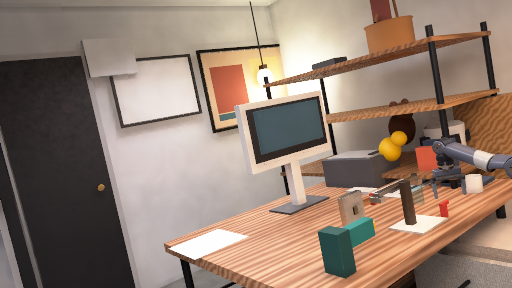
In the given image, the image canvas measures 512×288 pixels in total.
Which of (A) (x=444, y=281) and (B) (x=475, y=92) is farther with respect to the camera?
(B) (x=475, y=92)

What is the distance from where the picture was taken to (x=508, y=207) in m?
2.520

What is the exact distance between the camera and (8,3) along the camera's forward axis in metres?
3.081

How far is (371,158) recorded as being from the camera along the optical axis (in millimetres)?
2772

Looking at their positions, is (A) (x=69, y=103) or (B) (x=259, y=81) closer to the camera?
(A) (x=69, y=103)

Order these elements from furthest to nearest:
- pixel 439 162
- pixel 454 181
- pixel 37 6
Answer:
pixel 37 6 > pixel 454 181 > pixel 439 162

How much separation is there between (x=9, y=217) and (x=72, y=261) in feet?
1.987

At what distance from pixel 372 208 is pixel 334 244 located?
90.2cm

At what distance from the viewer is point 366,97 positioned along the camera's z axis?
152.21 inches

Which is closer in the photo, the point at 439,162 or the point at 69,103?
the point at 439,162

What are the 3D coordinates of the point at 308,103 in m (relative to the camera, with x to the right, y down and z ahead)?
(0.372, -0.287, 2.761)

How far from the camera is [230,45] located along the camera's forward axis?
4376mm

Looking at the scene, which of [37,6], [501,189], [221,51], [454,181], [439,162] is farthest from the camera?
[221,51]

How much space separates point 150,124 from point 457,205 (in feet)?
9.028

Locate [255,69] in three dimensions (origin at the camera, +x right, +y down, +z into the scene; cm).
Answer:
(-0.6, -85.8, 448.7)

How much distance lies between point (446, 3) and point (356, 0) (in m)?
0.884

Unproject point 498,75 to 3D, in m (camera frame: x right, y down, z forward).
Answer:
(1.800, -0.508, 2.893)

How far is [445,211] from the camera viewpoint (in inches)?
75.46

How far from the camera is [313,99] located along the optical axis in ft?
9.204

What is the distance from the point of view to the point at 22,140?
3.081 meters

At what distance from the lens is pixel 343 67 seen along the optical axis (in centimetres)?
305.5

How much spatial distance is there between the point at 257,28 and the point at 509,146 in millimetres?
2933

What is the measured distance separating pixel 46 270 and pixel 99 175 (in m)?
0.851
